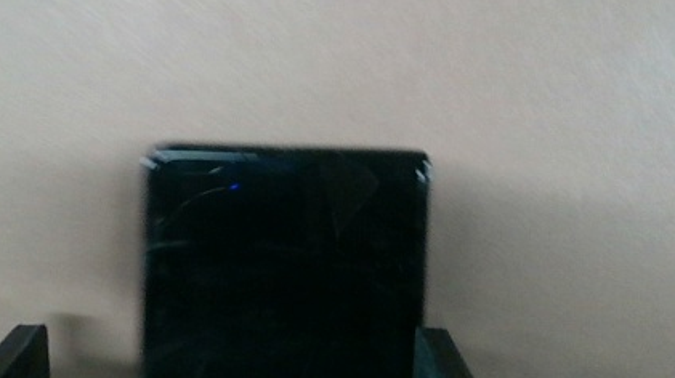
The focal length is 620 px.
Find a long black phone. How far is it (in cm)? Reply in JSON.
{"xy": [284, 306], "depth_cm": 15.0}
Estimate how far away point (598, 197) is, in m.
0.17
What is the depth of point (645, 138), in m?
0.17
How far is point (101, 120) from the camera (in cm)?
16.1
